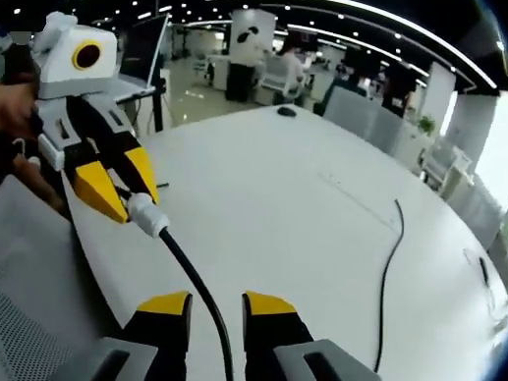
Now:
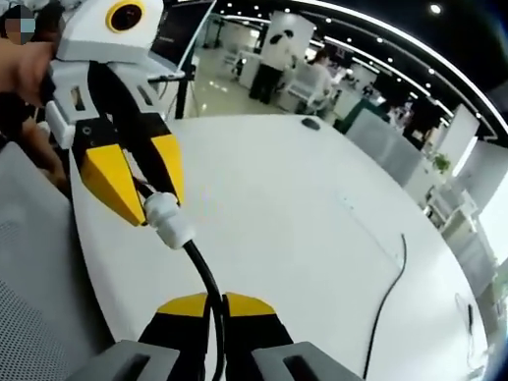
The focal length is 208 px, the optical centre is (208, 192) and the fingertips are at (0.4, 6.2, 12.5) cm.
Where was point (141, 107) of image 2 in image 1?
[114, 128]
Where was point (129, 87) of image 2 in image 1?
[101, 113]
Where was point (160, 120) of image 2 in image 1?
[131, 136]
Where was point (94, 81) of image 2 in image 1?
[73, 113]
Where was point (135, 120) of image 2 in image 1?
[110, 139]
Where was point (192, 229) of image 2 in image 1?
[165, 218]
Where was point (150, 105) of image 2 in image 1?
[121, 125]
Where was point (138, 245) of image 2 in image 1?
[135, 246]
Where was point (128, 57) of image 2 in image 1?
[96, 87]
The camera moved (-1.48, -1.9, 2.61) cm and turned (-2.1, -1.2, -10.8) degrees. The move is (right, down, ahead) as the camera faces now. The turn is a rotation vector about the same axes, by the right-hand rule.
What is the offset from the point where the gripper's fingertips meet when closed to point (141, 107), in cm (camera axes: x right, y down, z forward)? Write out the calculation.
Match in image 1: (114, 128)
Lens distortion: too large to triangulate
Estimated depth ≈ 13.3 cm
Right of the camera ≈ -4.7 cm
Down from the camera ≈ -6.0 cm
Offset = (right, down, depth) − fingertips = (-4.7, -6.0, 13.3) − (0.4, 6.2, 12.5) = (-5.1, -12.2, 0.8) cm
If I closed now, would that point be between the fingertips? no
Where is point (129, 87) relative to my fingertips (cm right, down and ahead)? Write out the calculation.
Match in image 1: (101, 113)
Lens distortion: too large to triangulate
Estimated depth ≈ 13.3 cm
Right of the camera ≈ -5.9 cm
Down from the camera ≈ -7.8 cm
Offset = (right, down, depth) − fingertips = (-5.9, -7.8, 13.3) − (0.4, 6.2, 12.5) = (-6.3, -14.0, 0.8) cm
If I closed now, would that point be between the fingertips? no
